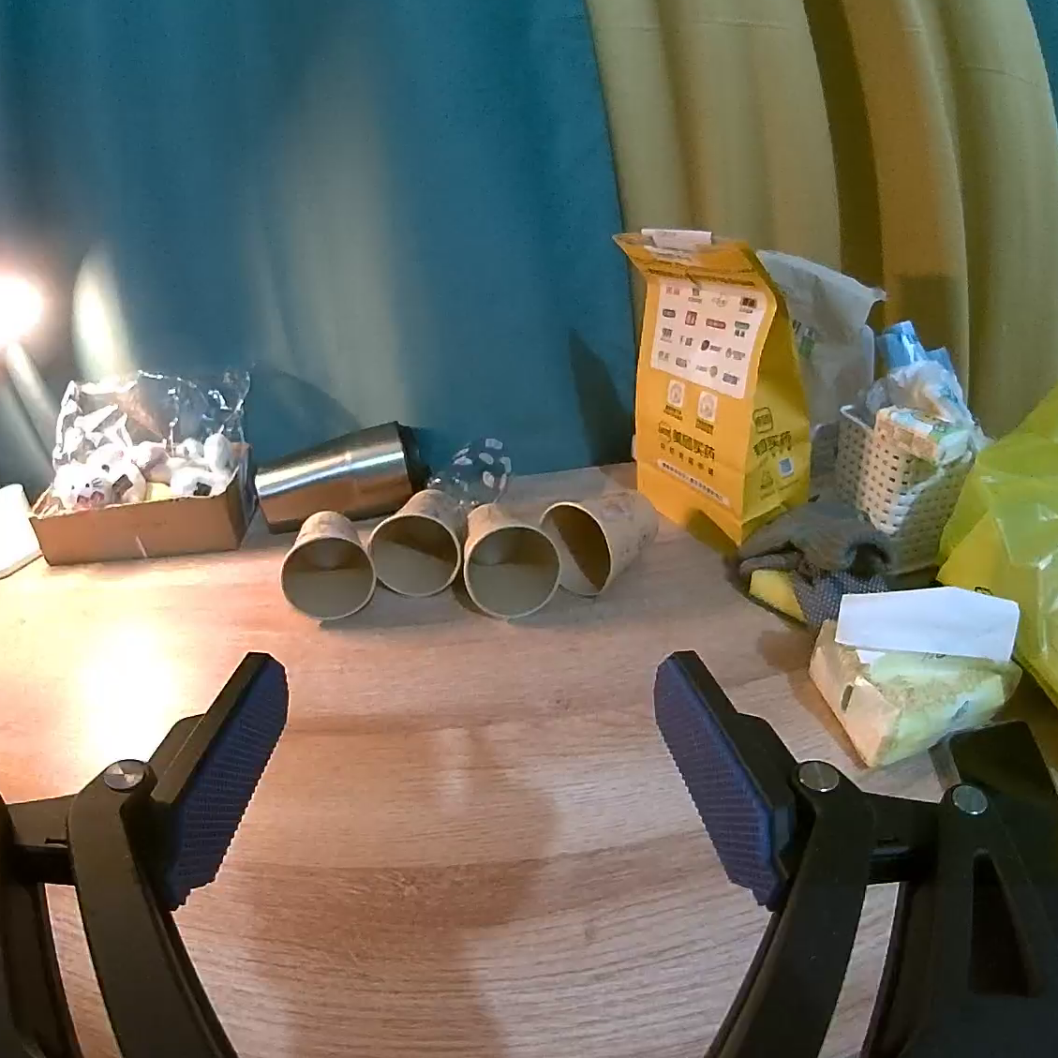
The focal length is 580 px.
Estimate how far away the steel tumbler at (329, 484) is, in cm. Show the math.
Actual size ≈ 17.0 cm
Edges: (258, 507), (421, 455)
Size in the image = √((421 − 258)² + (507 − 455)²) = 171 px
Depth = focal length × actual size ÷ size in the image = 580 × 17.0 ÷ 171 = 57.7 cm
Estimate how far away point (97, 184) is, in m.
0.452
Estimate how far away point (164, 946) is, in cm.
4.2
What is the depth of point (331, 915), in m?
0.225
